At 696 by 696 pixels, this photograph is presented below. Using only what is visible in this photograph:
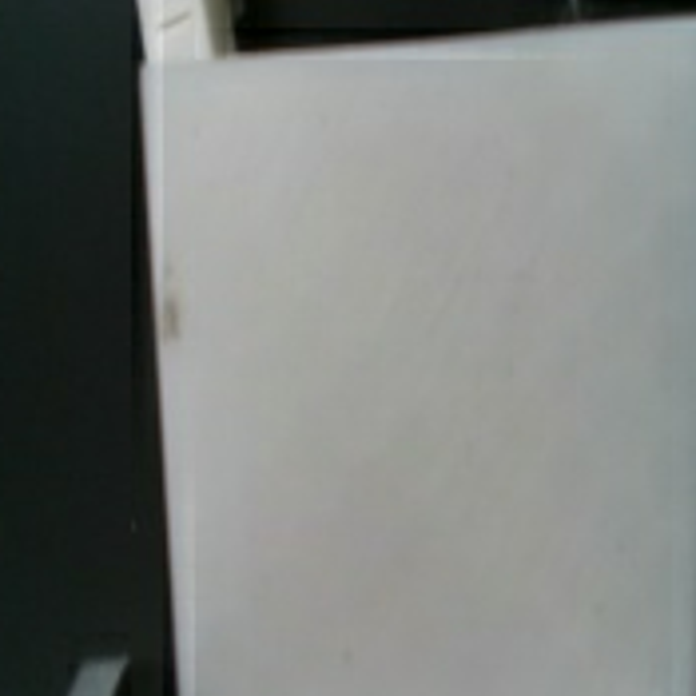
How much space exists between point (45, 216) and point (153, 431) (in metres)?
0.060

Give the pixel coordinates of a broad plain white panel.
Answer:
(439, 411)

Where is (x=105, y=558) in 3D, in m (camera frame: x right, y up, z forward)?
(-0.096, -0.047, 0.258)

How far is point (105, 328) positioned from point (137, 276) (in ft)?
0.057

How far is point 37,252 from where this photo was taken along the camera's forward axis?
0.250 m

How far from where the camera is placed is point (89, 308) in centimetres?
24.9

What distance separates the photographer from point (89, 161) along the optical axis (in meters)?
0.244

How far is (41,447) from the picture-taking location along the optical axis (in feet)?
0.843

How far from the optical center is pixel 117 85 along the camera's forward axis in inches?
9.45

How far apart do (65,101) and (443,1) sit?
5.54 inches

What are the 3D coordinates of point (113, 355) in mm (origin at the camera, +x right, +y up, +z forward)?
(-90, -2, 250)

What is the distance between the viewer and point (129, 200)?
0.798ft

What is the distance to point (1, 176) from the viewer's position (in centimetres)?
24.9

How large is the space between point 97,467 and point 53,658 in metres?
0.051

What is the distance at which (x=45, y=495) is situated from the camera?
0.849 feet
